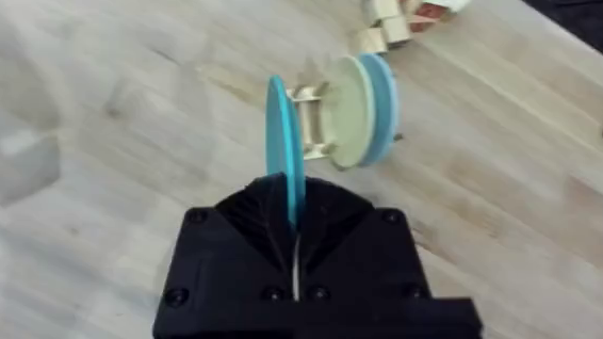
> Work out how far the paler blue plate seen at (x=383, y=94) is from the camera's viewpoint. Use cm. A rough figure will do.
About 37 cm.
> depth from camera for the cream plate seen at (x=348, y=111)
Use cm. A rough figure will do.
About 40 cm.
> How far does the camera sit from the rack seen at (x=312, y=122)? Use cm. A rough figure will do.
About 46 cm.
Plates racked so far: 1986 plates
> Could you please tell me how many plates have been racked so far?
So far, 1986 plates have been racked.
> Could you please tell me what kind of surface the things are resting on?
A light wooden surface
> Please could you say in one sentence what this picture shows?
A black gripper holds a turquoise plate next to a small rack with a cream plate and a light blue plate standing in it.
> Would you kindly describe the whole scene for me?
A black gripper reaches in from the bottom of the view, holding a turquoise plate edge-on. Just beyond it, a cream plate and a pale blue plate stand upright in a small light-coloured rack on a pale wooden surface. A few light wooden pieces sit near the top edge, and the picture is somewhat blurry.
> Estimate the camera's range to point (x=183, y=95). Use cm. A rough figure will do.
About 43 cm.
